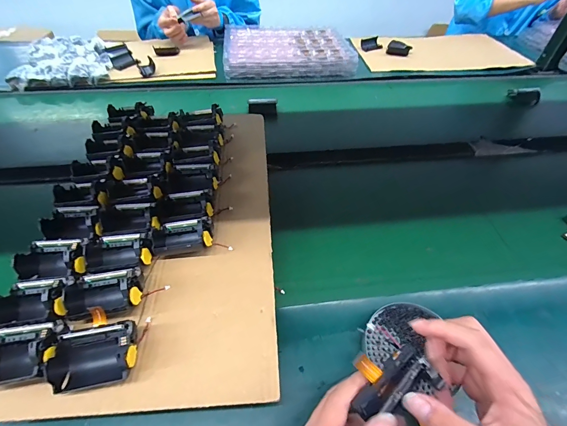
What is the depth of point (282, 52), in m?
0.93
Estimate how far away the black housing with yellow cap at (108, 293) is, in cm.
34.5
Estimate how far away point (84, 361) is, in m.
0.28
